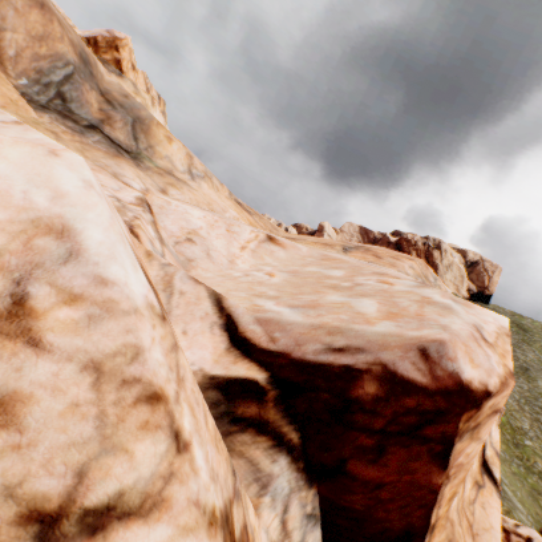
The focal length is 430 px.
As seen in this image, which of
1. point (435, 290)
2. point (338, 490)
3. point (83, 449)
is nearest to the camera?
point (83, 449)

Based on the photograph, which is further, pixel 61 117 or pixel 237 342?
pixel 61 117

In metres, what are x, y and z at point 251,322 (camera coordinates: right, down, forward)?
(-0.30, 0.85, 6.73)

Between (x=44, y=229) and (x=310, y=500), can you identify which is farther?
(x=310, y=500)

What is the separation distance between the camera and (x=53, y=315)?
333 centimetres

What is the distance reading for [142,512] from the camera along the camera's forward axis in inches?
118

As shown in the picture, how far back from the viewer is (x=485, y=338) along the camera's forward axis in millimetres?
6889

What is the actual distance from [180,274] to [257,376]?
195 cm

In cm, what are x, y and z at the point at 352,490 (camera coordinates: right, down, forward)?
(125, 337, 609)

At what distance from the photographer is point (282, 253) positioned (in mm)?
11392

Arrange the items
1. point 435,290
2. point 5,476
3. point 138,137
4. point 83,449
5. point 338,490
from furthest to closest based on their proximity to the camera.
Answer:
1. point 138,137
2. point 435,290
3. point 338,490
4. point 83,449
5. point 5,476

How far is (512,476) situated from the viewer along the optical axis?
32.1m

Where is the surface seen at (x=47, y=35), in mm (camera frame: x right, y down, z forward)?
(-5952, -6186, 12484)

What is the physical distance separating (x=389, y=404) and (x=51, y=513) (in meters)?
4.36

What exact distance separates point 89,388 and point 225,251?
6937 mm

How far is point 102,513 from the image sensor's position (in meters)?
2.89

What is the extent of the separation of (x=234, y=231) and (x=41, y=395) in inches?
318

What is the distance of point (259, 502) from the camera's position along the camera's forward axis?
16.9 feet

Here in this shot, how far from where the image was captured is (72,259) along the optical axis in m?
3.62

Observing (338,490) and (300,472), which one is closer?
(300,472)

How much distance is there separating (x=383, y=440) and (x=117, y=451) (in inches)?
160

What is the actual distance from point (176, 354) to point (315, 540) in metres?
3.62

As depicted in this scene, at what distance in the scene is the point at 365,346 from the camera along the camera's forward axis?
620 centimetres
